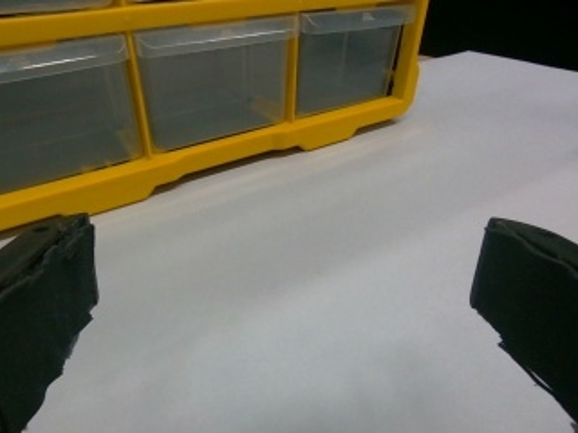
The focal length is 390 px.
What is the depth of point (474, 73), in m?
0.52
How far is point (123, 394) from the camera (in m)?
0.16
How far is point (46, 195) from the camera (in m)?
0.24
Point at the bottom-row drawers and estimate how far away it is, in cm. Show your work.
Location: (214, 82)
Edge pixels: (214, 25), (225, 135)
Apparent size = √((225 - 214)² + (135 - 25)²) = 111 px
Real size ≈ 7.9 cm
Depth = focal length × real size / apparent size = 390 × 7.9 / 111 = 27.8 cm
